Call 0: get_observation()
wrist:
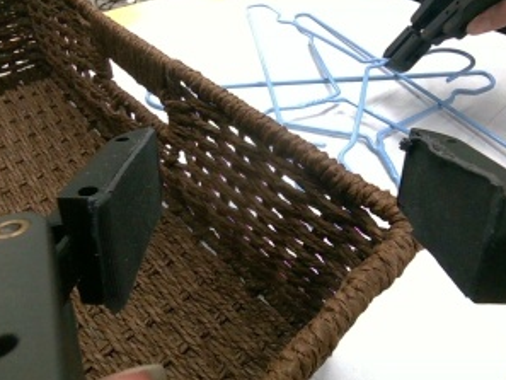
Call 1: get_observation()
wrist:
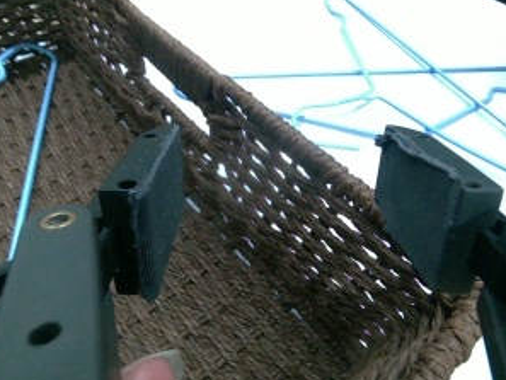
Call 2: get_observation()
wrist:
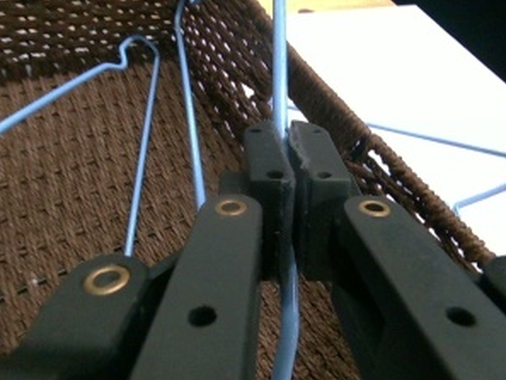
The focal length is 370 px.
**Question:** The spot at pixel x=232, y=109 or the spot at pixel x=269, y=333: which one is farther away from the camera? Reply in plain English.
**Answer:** the spot at pixel x=232, y=109

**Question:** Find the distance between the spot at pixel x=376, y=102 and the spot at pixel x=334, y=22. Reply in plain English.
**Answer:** I'd say 16.6 centimetres.

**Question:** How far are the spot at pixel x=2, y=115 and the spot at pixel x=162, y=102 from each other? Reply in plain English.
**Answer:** 12.1 centimetres

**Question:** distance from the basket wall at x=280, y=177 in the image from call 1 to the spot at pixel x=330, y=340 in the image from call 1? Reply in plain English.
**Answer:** Approximately 10.4 centimetres.

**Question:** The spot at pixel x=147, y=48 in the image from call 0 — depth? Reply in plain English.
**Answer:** 20.7 centimetres or so.

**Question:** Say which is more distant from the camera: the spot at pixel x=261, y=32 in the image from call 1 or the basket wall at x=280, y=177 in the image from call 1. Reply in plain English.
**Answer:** The spot at pixel x=261, y=32 in the image from call 1, it's more distant.

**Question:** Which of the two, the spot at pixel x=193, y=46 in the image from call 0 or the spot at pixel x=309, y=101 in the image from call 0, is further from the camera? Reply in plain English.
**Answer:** It's the spot at pixel x=193, y=46 in the image from call 0.

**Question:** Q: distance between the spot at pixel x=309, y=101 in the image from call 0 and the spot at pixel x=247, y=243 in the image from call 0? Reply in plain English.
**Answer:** Best guess: 21.6 centimetres.

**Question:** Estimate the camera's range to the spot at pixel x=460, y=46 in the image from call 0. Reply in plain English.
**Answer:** It's about 48.4 centimetres away.

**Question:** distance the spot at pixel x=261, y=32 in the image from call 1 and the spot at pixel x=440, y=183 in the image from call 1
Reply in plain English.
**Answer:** Estimated: 37.4 centimetres.

